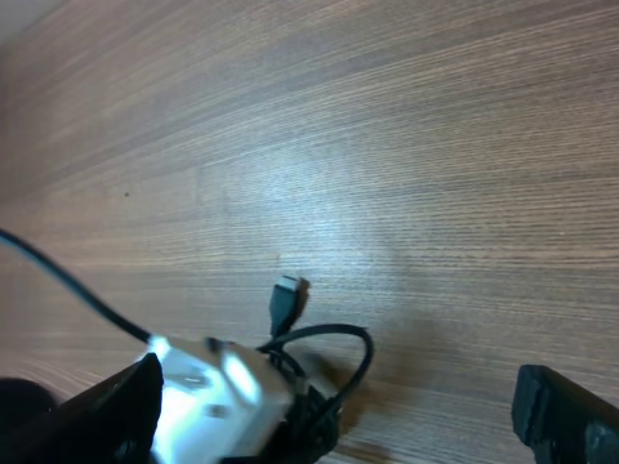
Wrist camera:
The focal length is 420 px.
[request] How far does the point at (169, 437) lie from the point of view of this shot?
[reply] 205 millimeters
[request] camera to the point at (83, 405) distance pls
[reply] 73 millimeters
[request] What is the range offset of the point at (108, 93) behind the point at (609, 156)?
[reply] 314 millimeters
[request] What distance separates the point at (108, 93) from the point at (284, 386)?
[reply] 467 millimeters
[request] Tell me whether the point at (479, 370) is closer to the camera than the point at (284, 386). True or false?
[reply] False
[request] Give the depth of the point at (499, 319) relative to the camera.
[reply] 250 millimeters
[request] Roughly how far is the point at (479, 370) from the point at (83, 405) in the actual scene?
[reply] 240 millimeters
